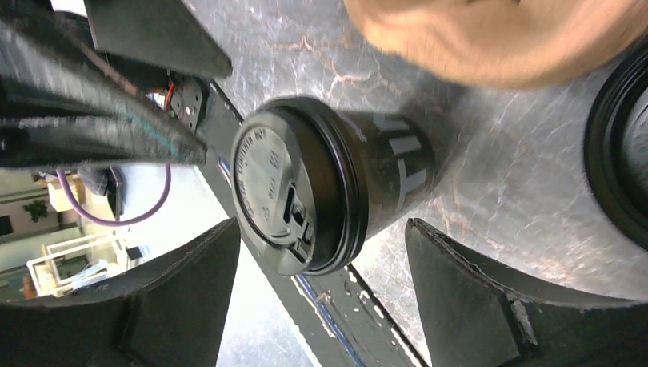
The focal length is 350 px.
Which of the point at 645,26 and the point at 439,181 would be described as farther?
the point at 439,181

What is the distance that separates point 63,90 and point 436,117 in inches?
7.17

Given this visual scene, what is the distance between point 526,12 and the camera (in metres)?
0.132

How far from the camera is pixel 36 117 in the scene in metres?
0.129

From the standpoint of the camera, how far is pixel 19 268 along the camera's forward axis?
430.5cm

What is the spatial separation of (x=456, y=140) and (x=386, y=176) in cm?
6.3

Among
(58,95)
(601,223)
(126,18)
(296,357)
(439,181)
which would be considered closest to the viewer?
(58,95)

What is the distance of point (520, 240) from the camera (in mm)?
187

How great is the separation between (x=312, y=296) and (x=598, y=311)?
303 mm

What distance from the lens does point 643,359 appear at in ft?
0.135

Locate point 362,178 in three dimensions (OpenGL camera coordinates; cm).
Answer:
(1.6, 0.2, -14.7)

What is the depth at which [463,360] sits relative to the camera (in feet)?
0.280

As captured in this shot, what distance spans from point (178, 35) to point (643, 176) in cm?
22.7

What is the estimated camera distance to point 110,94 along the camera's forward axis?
0.126 meters

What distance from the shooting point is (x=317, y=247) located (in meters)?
0.146

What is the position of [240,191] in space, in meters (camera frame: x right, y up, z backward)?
(-0.044, -0.004, -0.181)

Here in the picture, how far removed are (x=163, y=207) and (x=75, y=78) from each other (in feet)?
1.658

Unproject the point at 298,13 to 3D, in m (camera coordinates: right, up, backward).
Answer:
(-0.021, 0.135, -0.275)

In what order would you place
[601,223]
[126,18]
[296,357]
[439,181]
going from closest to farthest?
[601,223] → [126,18] → [439,181] → [296,357]

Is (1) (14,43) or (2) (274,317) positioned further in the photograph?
(2) (274,317)

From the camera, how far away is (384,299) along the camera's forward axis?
0.267 m

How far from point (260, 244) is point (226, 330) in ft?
1.240

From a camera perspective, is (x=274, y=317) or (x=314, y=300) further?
(x=274, y=317)
